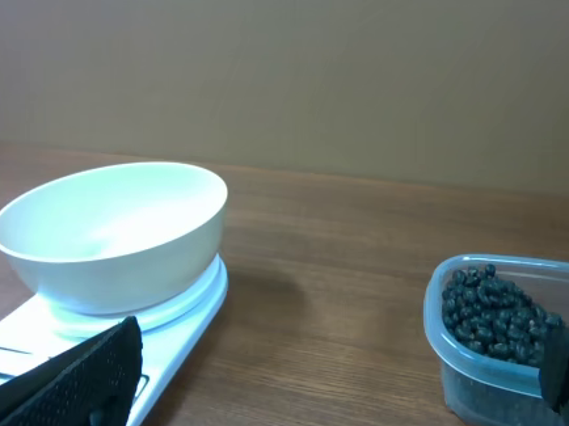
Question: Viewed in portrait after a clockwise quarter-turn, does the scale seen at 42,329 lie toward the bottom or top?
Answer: top

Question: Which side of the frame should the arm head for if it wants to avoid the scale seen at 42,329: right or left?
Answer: right

